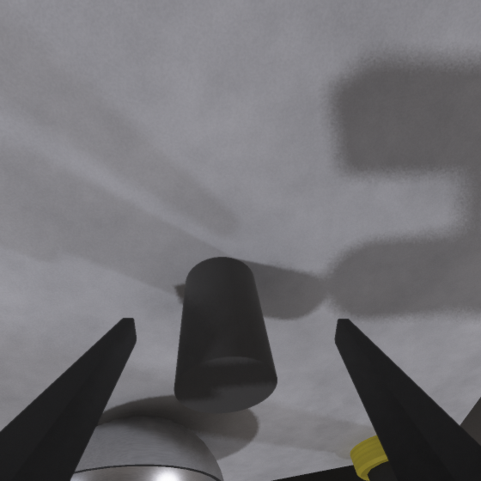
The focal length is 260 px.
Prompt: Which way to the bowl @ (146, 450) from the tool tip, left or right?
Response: Left

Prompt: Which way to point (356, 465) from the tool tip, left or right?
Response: Right

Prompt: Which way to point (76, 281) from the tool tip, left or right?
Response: Left

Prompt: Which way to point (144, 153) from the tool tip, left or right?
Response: Left

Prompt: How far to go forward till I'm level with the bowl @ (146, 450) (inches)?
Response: 0.6 inches

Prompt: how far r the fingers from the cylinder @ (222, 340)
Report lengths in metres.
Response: 0.029 metres

